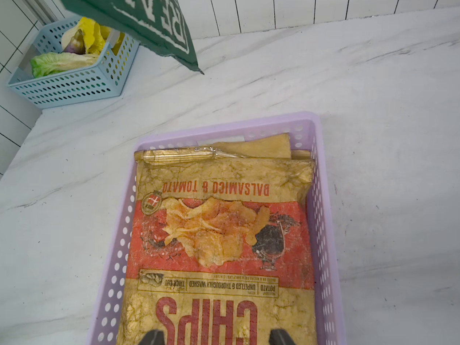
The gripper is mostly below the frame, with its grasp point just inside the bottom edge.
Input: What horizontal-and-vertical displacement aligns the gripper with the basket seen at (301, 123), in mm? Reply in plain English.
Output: Correction is 102 mm right and 35 mm up.
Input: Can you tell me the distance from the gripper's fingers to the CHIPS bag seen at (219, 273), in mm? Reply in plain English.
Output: 178 mm from the fingertips.
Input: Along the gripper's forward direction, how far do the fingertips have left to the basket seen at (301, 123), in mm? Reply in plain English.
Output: Around 248 mm to go.
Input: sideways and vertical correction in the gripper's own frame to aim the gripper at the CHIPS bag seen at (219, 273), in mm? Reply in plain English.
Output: Move 1 mm right and 99 mm down.
